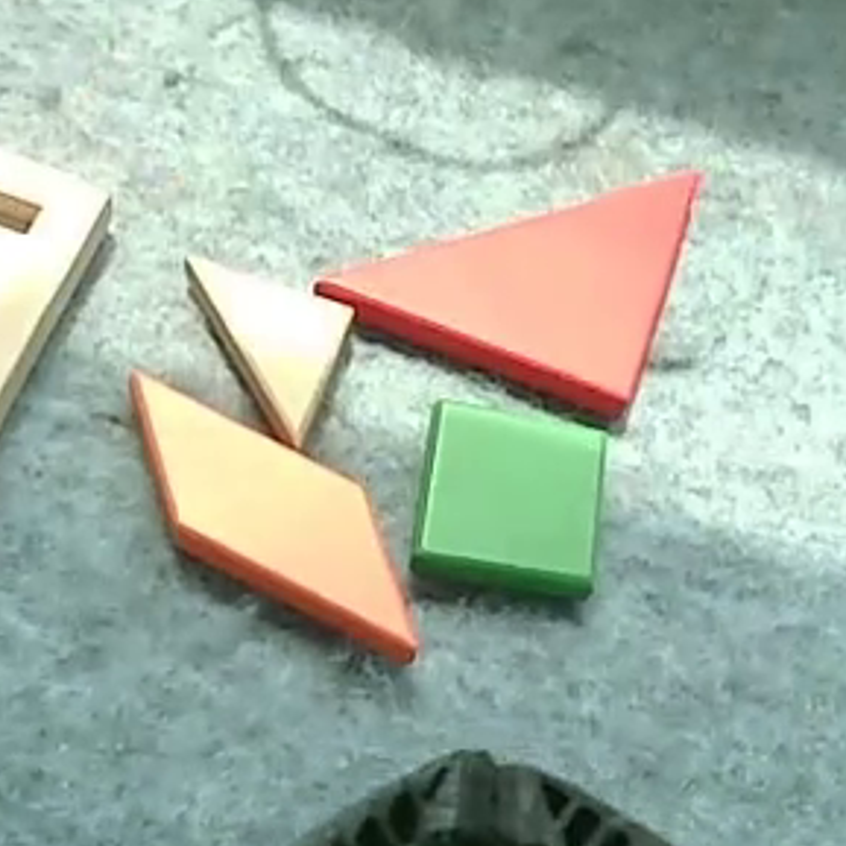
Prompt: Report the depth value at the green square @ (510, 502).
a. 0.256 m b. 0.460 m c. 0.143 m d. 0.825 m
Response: a. 0.256 m

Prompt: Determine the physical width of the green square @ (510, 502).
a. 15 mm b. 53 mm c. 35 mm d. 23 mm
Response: c. 35 mm

